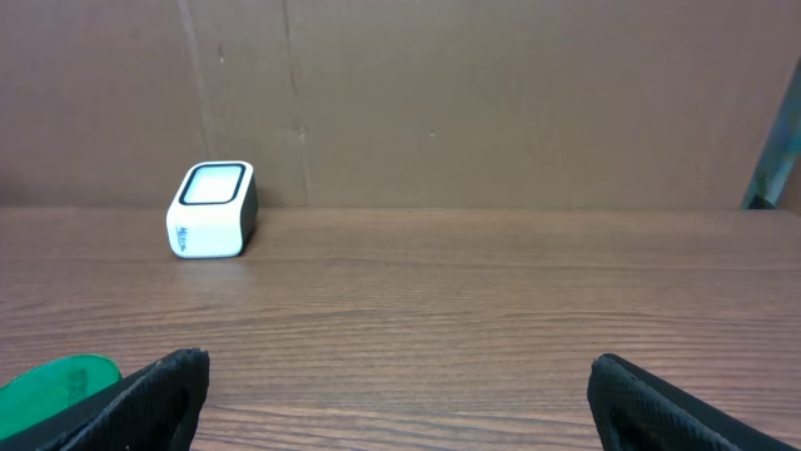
the green lid lateral displacement = left: 18.5 cm
